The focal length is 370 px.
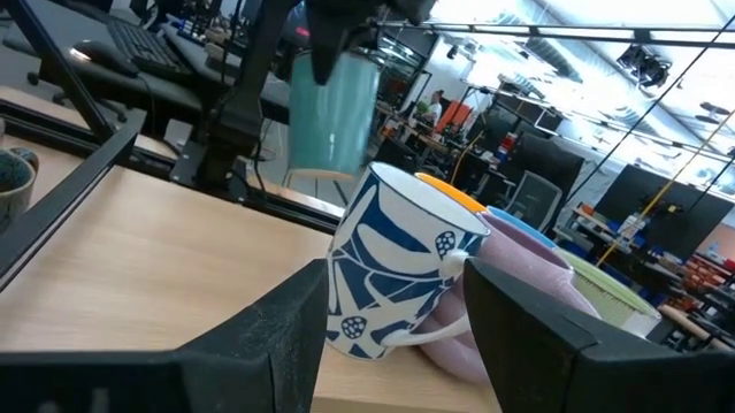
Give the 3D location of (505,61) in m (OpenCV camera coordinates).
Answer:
(1.700, -1.786, 4.567)

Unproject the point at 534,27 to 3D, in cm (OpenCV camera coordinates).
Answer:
(187.5, -201.7, 415.7)

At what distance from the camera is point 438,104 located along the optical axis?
15.450 feet

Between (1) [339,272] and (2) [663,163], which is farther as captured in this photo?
(2) [663,163]

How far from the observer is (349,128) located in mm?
391

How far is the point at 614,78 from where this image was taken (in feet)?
13.760

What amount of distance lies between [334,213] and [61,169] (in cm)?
47.6

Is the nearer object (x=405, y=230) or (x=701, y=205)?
(x=405, y=230)

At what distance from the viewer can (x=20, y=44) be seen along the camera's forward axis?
681 millimetres

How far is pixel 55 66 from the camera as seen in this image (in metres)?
0.501

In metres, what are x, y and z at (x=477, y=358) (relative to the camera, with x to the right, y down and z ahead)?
(0.074, 0.101, 0.247)

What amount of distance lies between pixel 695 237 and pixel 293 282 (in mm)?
2947

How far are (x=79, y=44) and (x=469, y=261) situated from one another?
95.9 cm

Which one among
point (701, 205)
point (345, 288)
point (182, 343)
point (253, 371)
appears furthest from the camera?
point (701, 205)

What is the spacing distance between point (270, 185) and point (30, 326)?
650 mm

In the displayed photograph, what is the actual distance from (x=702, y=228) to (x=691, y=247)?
0.433 feet

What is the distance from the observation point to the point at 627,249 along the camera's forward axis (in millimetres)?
2420

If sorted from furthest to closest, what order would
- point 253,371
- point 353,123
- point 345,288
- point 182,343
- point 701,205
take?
point 701,205
point 353,123
point 345,288
point 182,343
point 253,371

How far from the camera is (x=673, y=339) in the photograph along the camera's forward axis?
222.8 centimetres

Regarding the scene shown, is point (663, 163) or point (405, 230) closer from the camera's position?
point (405, 230)

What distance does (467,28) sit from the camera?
4.428m

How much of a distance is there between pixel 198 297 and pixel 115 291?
0.041m

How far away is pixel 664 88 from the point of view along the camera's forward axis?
12.529ft
